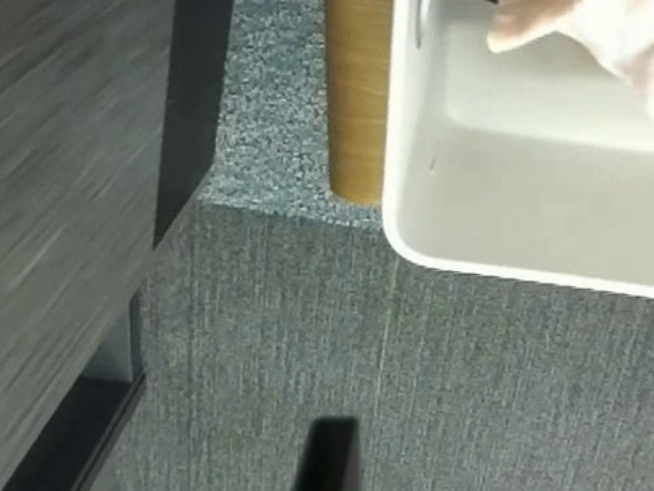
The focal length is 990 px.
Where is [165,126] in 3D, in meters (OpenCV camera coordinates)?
(-0.171, -0.127, 1.111)

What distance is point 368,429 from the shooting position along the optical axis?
62.53 inches

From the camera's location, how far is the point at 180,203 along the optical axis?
126.7cm

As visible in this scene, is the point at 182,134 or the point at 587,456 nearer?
the point at 182,134

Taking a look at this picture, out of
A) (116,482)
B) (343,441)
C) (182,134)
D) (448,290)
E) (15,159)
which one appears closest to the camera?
(343,441)

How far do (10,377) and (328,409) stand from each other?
0.814 meters

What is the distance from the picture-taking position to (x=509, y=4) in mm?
468

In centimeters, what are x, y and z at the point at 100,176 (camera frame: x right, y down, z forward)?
(-20.2, -6.1, 93.5)

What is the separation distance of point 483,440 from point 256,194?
0.538 meters

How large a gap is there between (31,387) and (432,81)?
49.1cm

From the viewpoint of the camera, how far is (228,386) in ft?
5.227

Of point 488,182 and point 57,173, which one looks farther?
point 57,173

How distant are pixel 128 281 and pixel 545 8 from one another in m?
0.752

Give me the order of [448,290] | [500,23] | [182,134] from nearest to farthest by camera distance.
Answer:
[500,23] → [182,134] → [448,290]

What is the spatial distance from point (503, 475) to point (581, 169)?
1091 mm

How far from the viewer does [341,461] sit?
0.137m

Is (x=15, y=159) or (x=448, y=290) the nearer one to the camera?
(x=15, y=159)

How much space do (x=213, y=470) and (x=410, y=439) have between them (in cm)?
35.0

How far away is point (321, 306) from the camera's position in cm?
148.6

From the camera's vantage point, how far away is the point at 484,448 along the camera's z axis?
1567mm

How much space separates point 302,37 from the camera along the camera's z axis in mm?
1280

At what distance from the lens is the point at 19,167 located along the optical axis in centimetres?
74.9

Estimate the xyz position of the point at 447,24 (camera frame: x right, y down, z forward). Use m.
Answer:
(0.069, -0.125, 0.567)
